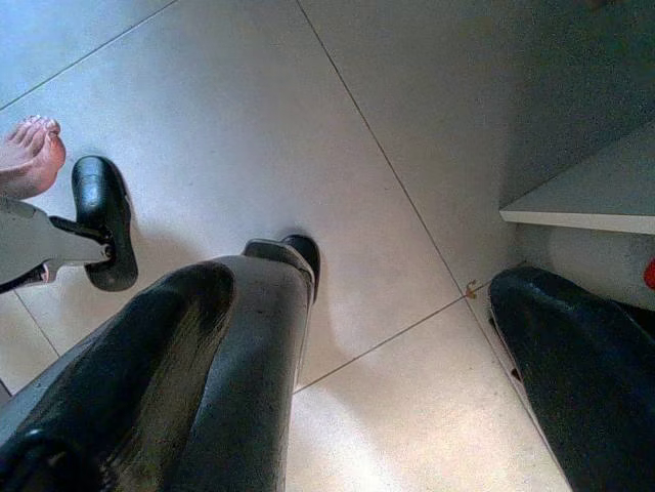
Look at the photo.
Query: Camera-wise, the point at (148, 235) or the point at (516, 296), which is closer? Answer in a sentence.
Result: Looking at the point at (148, 235) and the point at (516, 296), what sits nearer the lens is the point at (516, 296).
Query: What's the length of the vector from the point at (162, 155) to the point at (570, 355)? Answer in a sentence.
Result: The 3D distance between the point at (162, 155) and the point at (570, 355) comes to 580 mm.
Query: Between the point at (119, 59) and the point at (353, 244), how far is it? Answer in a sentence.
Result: The distance from the point at (353, 244) to the point at (119, 59) is 399 mm.
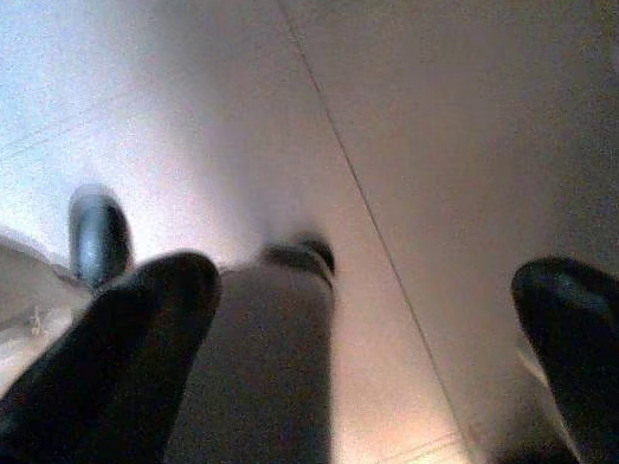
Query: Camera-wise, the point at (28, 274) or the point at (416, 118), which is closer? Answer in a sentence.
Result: Looking at the point at (28, 274) and the point at (416, 118), what sits nearer the lens is the point at (28, 274).
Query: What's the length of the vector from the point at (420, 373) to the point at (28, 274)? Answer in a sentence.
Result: The 3D distance between the point at (420, 373) and the point at (28, 274) comes to 449 mm.
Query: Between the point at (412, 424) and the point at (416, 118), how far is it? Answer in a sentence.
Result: The distance from the point at (416, 118) to the point at (412, 424) is 385 mm.
